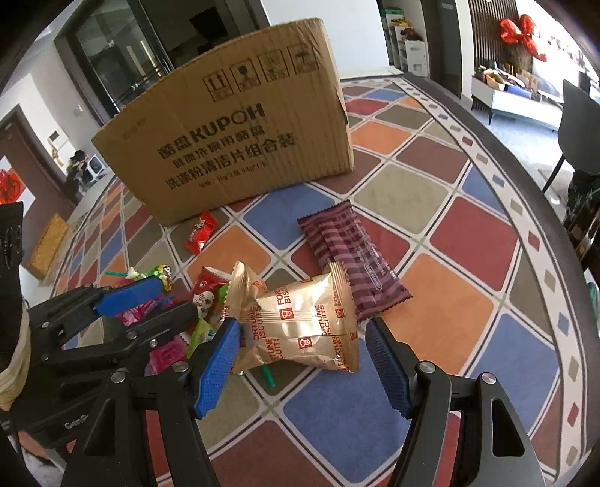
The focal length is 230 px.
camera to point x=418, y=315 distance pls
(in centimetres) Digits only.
12.8

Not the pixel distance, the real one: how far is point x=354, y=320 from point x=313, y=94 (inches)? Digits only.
6.2

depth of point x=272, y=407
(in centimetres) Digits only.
12.0

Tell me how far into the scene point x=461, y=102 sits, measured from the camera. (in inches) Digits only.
63.4

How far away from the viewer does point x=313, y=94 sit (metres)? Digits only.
0.140

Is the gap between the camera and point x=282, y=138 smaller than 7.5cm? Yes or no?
No.

